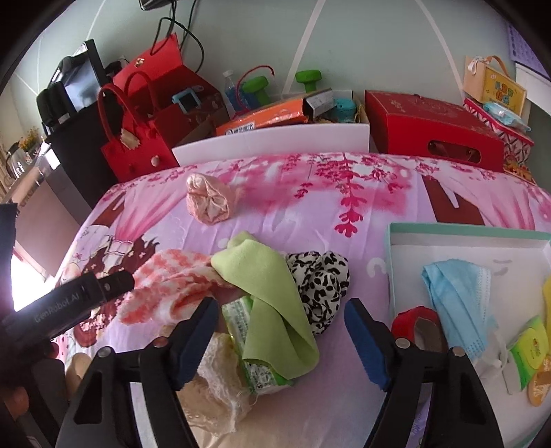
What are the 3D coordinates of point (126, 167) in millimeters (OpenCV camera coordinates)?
(-449, -222, 474)

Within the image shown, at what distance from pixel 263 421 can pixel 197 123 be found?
0.619 m

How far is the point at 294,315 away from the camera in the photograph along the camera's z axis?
0.123m

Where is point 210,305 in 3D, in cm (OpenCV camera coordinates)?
(-3.5, 3.2, 10.1)

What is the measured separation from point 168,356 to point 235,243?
15.0 centimetres

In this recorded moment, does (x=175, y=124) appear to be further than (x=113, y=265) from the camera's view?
Yes

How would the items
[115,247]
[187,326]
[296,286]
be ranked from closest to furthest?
[187,326] < [296,286] < [115,247]

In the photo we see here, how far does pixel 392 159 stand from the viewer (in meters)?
0.278

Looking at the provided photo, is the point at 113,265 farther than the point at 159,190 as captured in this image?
No

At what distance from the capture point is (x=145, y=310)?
146mm

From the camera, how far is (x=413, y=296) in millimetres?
152

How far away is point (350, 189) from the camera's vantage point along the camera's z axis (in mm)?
250

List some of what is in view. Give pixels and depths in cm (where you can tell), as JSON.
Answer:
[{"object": "pink cartoon bedsheet", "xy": [276, 214], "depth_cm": 24.7}, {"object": "leopard-print scrunchie", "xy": [320, 283], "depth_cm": 14.6}, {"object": "red carton", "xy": [430, 131], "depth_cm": 29.3}, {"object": "white board", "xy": [272, 145], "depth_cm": 35.3}, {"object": "blue face mask", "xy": [455, 293], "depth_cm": 11.1}, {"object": "teal-rimmed white box", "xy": [465, 234]}]

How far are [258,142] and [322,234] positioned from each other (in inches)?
9.35

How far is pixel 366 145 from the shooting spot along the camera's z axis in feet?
1.032

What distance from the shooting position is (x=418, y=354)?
0.196 feet

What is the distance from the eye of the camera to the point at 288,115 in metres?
0.325

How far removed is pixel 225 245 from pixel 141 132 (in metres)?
0.425
